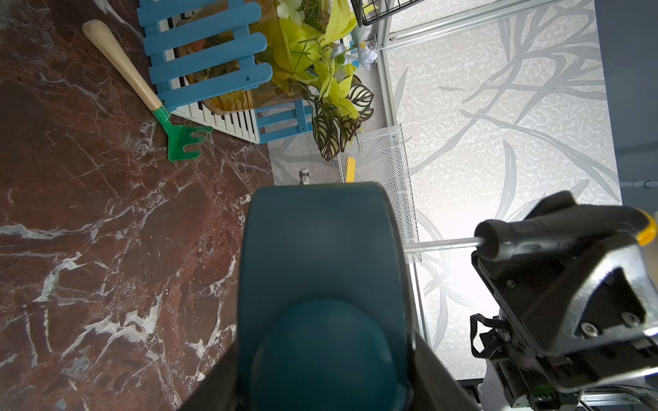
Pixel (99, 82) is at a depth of 25.0cm.
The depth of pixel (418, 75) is 68.8cm.
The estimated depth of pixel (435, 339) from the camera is 71.0cm.
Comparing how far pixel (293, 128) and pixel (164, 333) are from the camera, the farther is pixel (293, 128).
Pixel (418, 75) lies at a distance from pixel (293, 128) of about 41.4cm.
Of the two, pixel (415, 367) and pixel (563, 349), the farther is pixel (563, 349).
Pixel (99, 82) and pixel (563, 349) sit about 45.6cm from each other.
